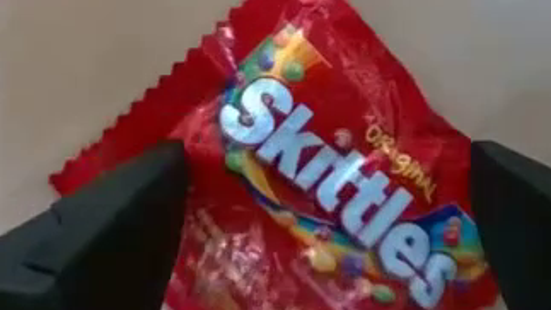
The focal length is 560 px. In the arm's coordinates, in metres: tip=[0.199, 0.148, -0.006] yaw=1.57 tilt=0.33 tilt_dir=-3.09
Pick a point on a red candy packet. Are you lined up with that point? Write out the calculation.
Red candy packet: at (331, 261)
Where the gripper would land: (334, 169)
Error right in the image ≈ -0.001 m
Error up in the image ≈ -0.017 m
Image right, in the arm's axes = (cos(yaw), sin(yaw)) = (cos(1.57), sin(1.57)) = (0.001, 1.000)
Image up, in the arm's axes = (-sin(yaw), cos(yaw)) = (-1.000, 0.001)
Move = error right * image right + error up * image up = -0.001 * (0.001, 1.000) + (-0.017) * (-1.000, 0.001) = (0.017, -0.001) m
Target = tip + move = (0.199, 0.148) + (0.017, -0.001) = (0.216, 0.147) m
Length of the move = sqrt(0.017^2 + (-0.001)^2) = 0.017 m
Lined up (within 0.02 m)? 0.017 < 0.02, so yes
